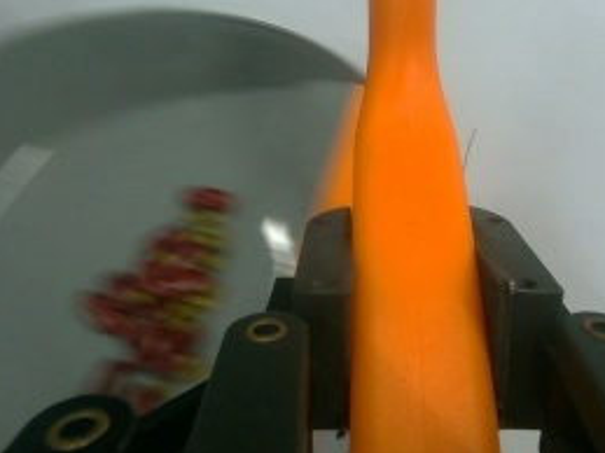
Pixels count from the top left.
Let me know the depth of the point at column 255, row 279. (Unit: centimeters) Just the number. 16.6
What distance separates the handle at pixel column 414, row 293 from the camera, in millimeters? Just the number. 82
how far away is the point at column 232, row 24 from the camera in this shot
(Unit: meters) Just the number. 0.205
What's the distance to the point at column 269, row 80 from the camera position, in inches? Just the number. 8.3
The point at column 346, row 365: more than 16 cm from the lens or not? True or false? False.
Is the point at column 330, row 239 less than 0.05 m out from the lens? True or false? False.
